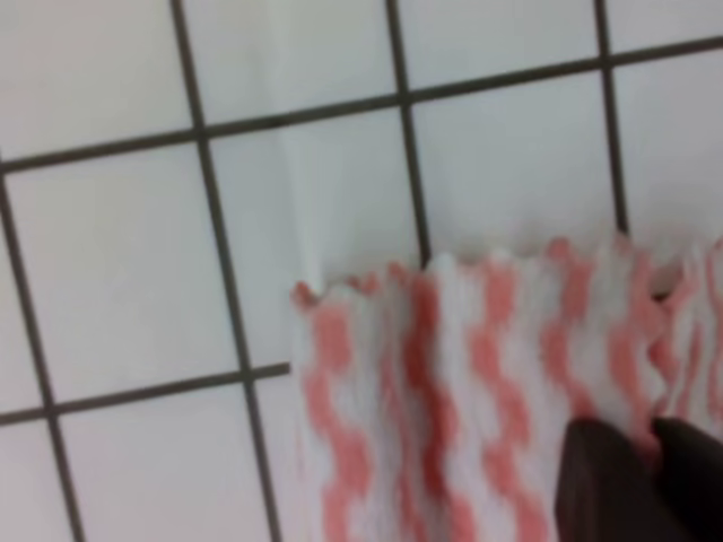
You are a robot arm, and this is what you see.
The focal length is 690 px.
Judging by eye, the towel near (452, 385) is 138 millimetres from the camera.
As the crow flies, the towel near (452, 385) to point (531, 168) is 46 millimetres.
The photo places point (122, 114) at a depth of 132 millimetres.
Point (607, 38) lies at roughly 132 millimetres from the camera.
